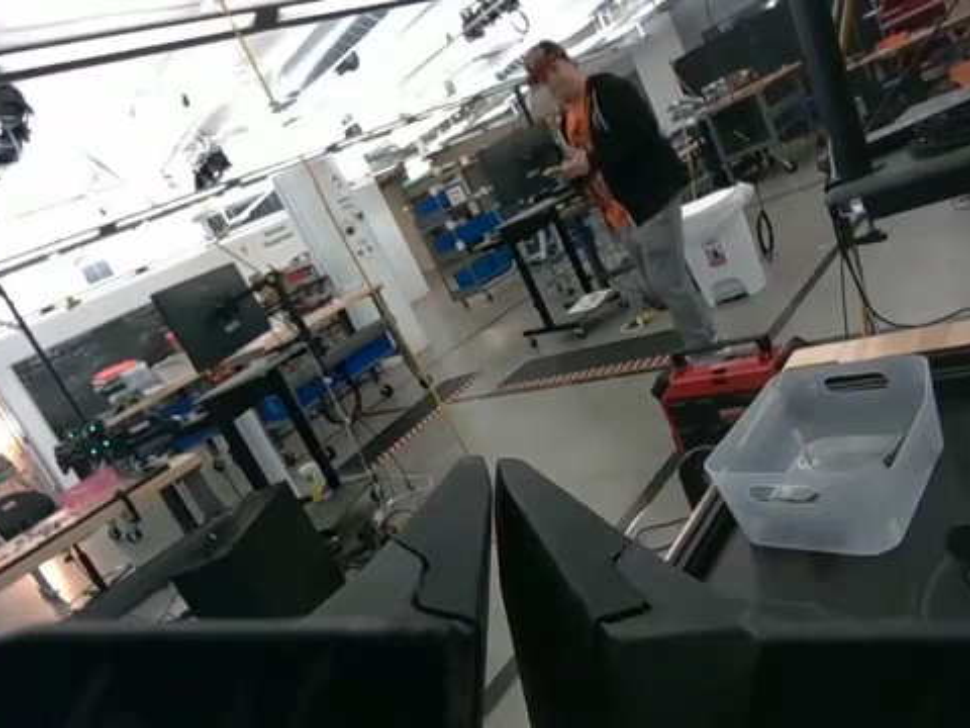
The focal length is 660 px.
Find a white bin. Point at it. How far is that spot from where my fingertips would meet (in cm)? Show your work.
Where the fingertips would meet: at (492, 484), depth ~ 11.0 cm
White bin: at (793, 482), depth ~ 51.0 cm
Ahead = object depth - fingertip depth = 51.0 - 11.0 = 40.0 cm
Right of the fingertips ~ 27.3 cm
Down from the fingertips ~ 6.9 cm
Total distance = sqrt(ahead**2 + right**2 + down**2) = sqrt(40.0**2 + 27.3**2 + 6.9**2) = 48.9 cm
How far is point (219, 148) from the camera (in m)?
4.97
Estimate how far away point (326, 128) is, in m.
5.23
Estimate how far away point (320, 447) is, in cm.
360.6
